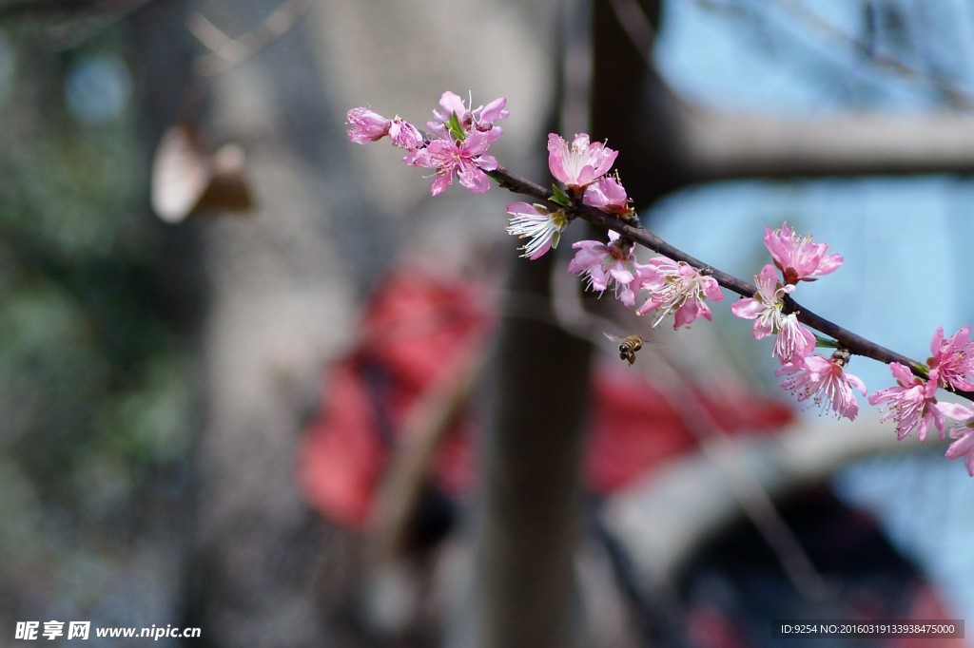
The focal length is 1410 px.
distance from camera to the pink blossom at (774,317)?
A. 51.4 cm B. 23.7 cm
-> A
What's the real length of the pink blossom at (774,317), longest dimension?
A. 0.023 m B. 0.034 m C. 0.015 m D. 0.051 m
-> B
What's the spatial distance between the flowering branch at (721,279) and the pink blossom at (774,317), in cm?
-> 2.4 cm
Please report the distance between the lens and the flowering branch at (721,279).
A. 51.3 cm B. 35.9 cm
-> A
